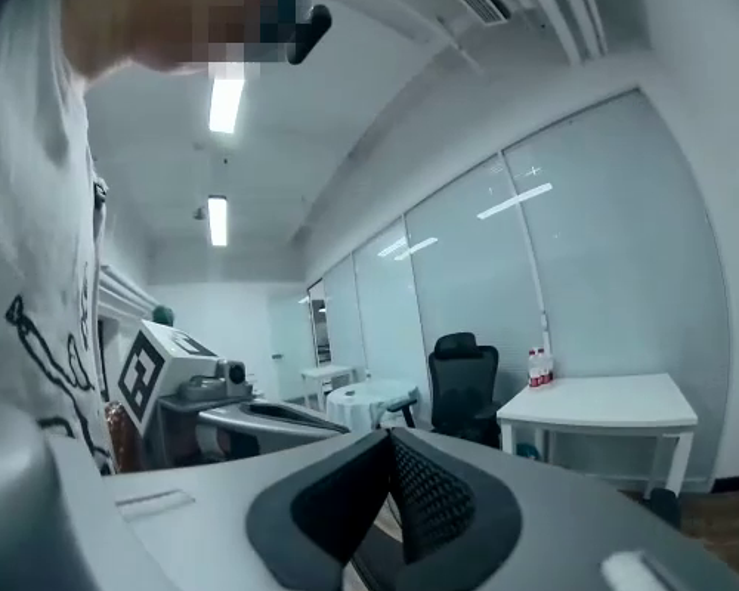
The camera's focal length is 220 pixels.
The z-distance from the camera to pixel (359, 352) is 3474 mm.
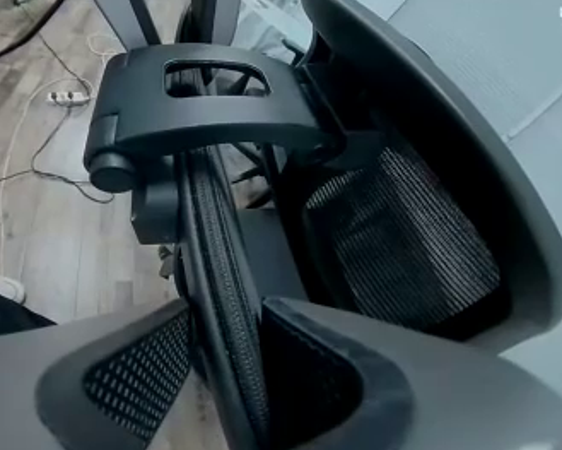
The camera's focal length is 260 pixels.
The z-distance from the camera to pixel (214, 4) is 131 mm.
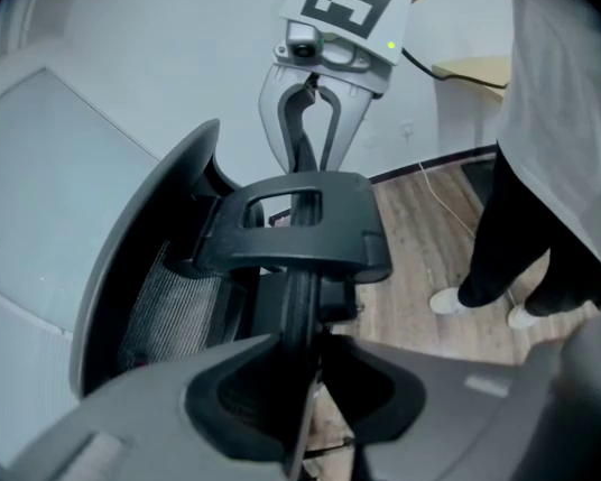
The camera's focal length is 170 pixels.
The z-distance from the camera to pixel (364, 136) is 1116 mm.
